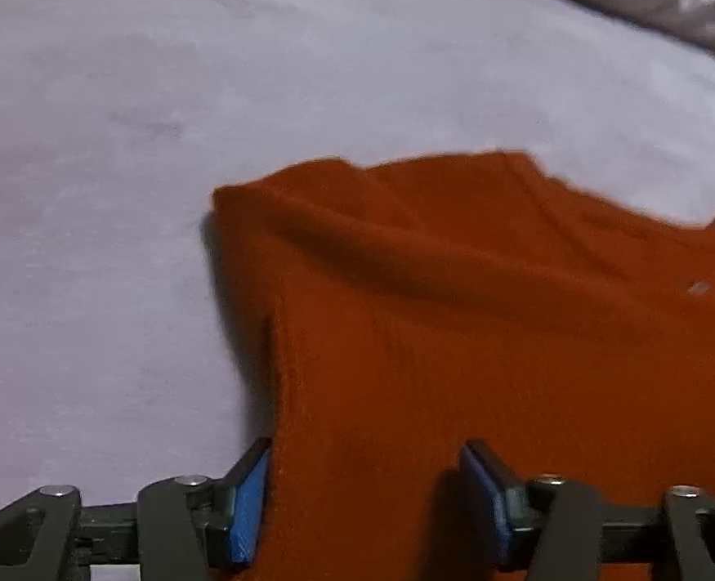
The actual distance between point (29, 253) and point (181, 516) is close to 14 cm.
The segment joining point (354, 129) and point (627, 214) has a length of 15 cm.
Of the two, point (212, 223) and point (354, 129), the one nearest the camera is point (212, 223).
